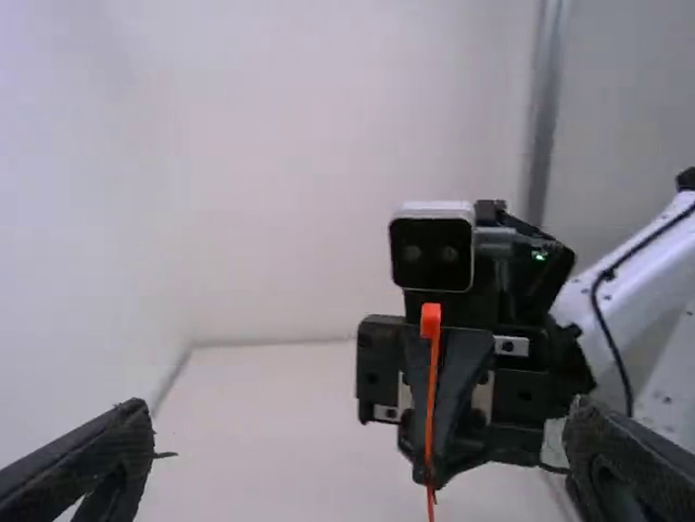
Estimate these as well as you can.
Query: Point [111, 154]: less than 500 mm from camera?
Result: nope
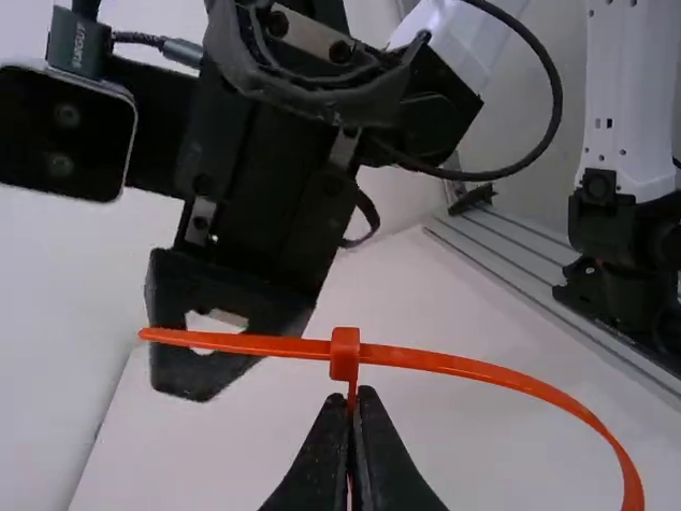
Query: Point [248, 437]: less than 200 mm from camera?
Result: nope
